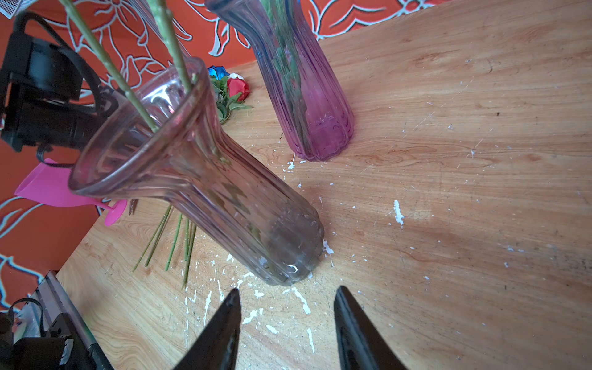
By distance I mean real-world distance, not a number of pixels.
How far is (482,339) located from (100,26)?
97.6 centimetres

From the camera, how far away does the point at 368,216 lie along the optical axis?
25.2 centimetres

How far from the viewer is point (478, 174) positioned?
0.731 ft

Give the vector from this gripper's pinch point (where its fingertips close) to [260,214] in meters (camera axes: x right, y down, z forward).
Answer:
(-0.025, -0.025, 0.077)

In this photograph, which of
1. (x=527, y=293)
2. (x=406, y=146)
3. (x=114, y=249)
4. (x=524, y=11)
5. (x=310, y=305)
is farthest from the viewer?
(x=114, y=249)

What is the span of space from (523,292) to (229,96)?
1.940 ft

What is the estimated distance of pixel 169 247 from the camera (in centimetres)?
38.5

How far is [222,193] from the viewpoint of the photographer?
0.145m

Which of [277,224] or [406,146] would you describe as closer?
[277,224]

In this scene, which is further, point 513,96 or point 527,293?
point 513,96

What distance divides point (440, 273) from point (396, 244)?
0.043m

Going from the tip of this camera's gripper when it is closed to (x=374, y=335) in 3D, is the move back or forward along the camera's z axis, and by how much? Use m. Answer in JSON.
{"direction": "back", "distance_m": 0.028}

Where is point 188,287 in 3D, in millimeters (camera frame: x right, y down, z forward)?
(-155, 153, 318)

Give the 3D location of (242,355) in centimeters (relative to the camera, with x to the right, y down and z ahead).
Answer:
(-5.3, 18.5, 23.5)

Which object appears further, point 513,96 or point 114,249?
point 114,249

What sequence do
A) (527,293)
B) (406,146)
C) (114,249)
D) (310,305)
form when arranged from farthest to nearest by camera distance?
(114,249)
(406,146)
(310,305)
(527,293)

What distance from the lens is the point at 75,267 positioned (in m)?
0.496

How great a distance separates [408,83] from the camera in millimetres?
334

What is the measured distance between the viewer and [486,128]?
244 millimetres

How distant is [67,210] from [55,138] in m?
0.376

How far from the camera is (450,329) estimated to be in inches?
6.84

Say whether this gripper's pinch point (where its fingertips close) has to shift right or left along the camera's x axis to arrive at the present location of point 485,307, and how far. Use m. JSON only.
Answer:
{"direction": "right", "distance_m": 0.162}

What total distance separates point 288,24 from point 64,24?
2.331 ft

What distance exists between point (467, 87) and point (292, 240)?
30.8cm

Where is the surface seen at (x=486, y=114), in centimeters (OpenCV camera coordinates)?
(24.0, -7.5, 25.3)

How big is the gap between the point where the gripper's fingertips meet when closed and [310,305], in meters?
0.159

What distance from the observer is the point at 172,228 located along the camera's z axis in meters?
0.410
